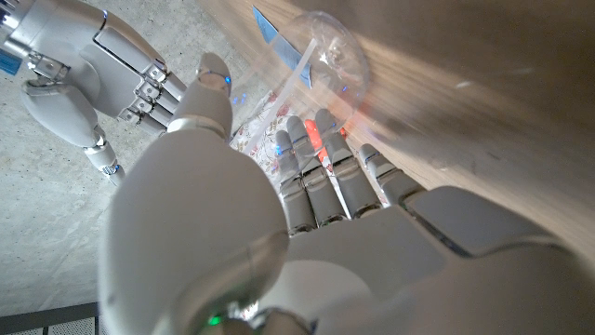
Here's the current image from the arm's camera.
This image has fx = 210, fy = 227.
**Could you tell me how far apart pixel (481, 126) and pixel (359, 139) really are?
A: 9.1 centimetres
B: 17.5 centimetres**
B

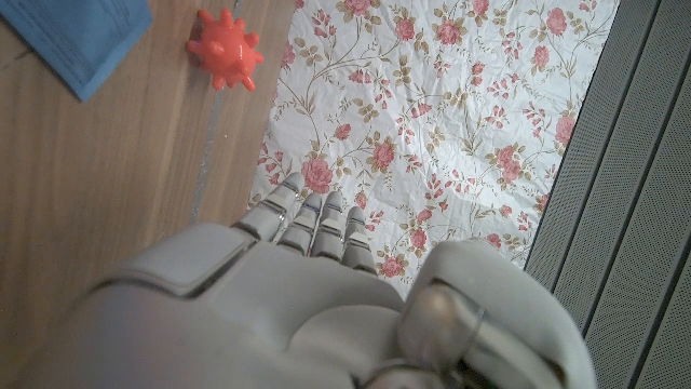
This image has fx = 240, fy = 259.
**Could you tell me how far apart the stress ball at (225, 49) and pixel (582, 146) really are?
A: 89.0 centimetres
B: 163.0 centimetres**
B

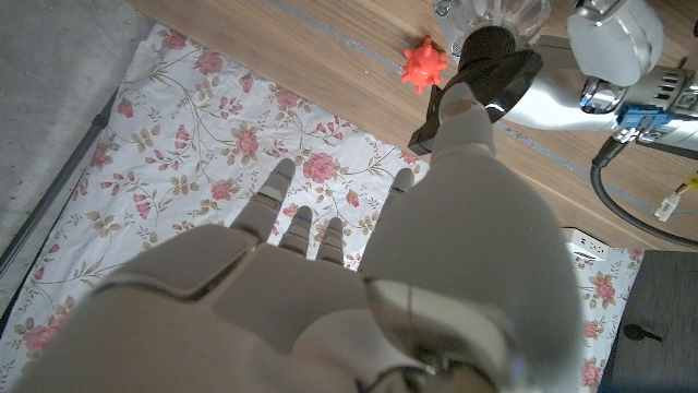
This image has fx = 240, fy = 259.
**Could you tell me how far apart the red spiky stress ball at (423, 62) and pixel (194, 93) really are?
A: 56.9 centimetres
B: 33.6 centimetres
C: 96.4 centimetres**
A

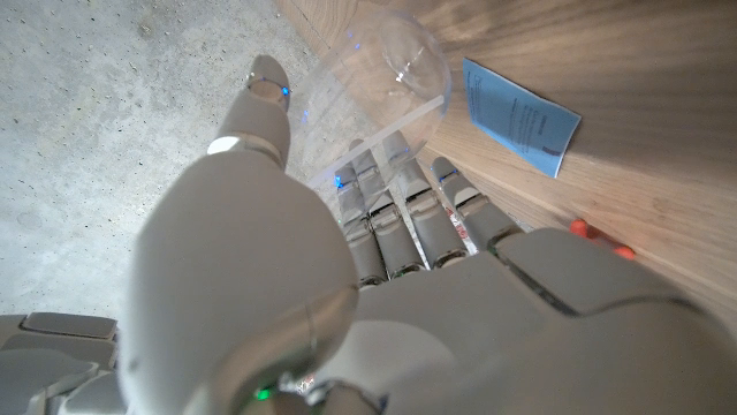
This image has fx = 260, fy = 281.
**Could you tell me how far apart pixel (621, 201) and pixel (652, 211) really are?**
1.5 centimetres.

